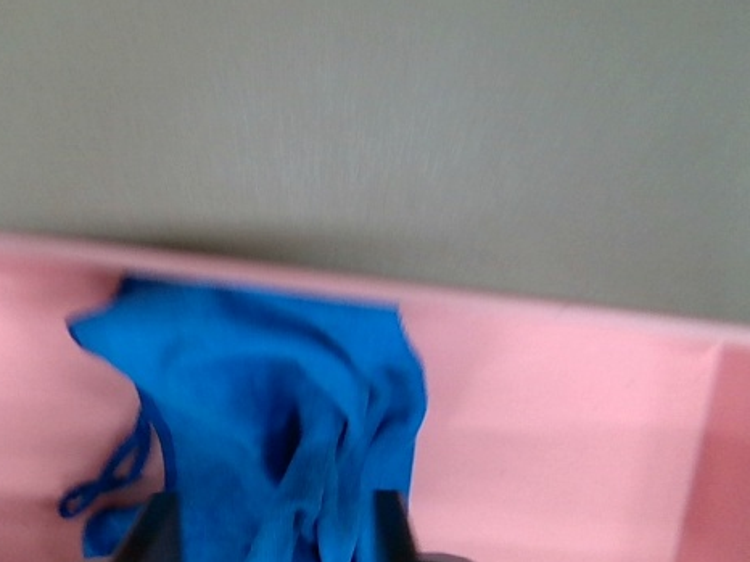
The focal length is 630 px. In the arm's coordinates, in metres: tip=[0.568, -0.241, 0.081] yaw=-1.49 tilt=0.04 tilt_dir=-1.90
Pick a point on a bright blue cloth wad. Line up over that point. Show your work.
Bright blue cloth wad: pixel (285, 401)
Where the gripper would land: (278, 451)
Offset right in the picture ≈ 0.003 m
Offset up in the picture ≈ 0.018 m
Picture right, in the arm's axes = (cos(yaw), sin(yaw)) = (cos(-1.49), sin(-1.49)) = (0.081, -0.997)
Picture up, in the arm's axes = (-sin(yaw), cos(yaw)) = (0.997, 0.081)
Move = offset right × picture right + offset up × picture up = 0.003 × (0.081, -0.997) + 0.018 × (0.997, 0.081) = (0.018, -0.002) m
New position = tip + move = (0.568, -0.241) + (0.018, -0.002) = (0.586, -0.243) m
Distance to move = √(0.018² + (-0.002)²) = 0.018 m
Lined up to begin with (within 0.02 m)? 0.018 < 0.02, so yes
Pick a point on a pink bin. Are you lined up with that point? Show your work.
Pink bin: pixel (636, 458)
Where the gripper would land: (278, 451)
Offset right in the picture ≈ 0.152 m
Offset up in the picture ≈ -0.024 m
Picture right, in the arm's axes = (cos(yaw), sin(yaw)) = (cos(-1.49), sin(-1.49)) = (0.081, -0.997)
Picture up, in the arm's axes = (-sin(yaw), cos(yaw)) = (0.997, 0.081)
Move = offset right × picture right + offset up × picture up = 0.152 × (0.081, -0.997) + (-0.024) × (0.997, 0.081) = (-0.012, -0.153) m
New position = tip + move = (0.568, -0.241) + (-0.012, -0.153) = (0.556, -0.394) m
Distance to move = √((-0.012)² + (-0.153)²) = 0.153 m
Lined up (within 0.02 m)? 0.153 ≥ 0.02, so no
